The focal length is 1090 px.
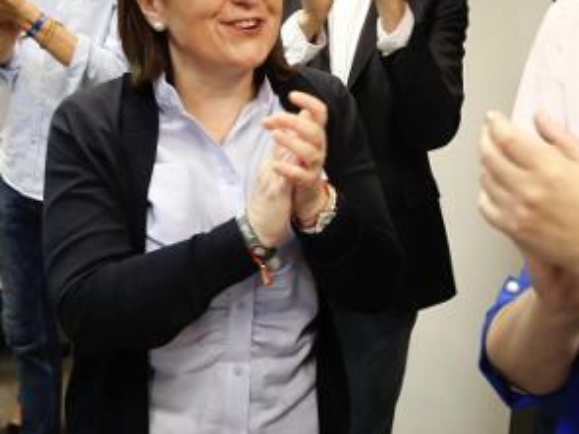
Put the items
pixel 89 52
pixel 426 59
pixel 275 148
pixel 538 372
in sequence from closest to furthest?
pixel 538 372, pixel 275 148, pixel 426 59, pixel 89 52

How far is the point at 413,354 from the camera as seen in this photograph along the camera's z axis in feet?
10.8

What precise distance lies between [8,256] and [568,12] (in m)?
1.66

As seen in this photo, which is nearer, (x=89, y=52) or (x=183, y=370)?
(x=183, y=370)

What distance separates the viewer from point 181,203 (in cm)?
152

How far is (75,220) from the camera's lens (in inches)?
58.4

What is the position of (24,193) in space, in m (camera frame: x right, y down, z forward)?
(-0.69, -0.06, 2.82)

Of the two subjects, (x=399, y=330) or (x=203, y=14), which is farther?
(x=399, y=330)

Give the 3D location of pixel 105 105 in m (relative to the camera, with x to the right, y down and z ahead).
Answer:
(-0.26, -0.16, 1.55)

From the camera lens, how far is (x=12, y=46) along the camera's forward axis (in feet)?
8.80

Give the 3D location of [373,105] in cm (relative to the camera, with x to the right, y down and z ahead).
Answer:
(16, -21, 207)

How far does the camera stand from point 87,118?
1529 millimetres

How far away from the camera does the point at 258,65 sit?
5.30 feet

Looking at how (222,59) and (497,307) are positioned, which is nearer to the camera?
(497,307)

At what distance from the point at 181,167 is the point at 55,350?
5.49 ft

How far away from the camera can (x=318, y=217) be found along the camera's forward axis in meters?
1.44

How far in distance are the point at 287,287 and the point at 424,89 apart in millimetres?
593

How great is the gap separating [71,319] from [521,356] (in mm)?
629

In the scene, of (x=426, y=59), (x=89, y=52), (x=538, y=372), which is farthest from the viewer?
(x=89, y=52)

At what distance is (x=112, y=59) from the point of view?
8.59ft

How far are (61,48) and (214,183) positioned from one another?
44.3 inches

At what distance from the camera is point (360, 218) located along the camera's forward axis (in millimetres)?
1490

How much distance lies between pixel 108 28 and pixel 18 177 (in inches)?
17.9
